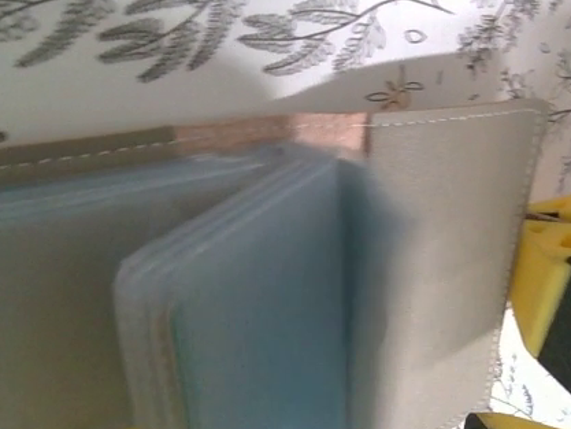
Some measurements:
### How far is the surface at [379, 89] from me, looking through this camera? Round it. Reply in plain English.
13cm from the camera.

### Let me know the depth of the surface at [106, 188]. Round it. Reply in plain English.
It's about 9cm away.

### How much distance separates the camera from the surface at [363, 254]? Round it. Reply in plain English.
It's roughly 13cm from the lens.

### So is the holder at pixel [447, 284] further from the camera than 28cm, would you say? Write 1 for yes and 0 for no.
0

